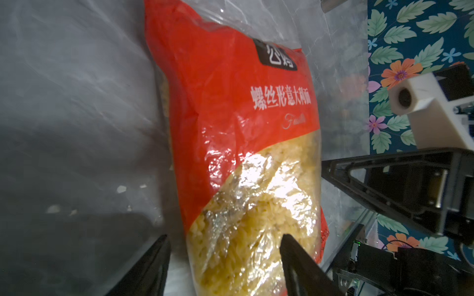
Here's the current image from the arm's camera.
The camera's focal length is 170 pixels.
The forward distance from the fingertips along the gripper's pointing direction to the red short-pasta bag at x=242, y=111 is 32mm.
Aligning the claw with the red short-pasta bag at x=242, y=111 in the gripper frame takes 10mm right and 63mm up.
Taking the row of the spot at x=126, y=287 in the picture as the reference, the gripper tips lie above it.
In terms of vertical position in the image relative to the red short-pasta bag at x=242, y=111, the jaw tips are further down.
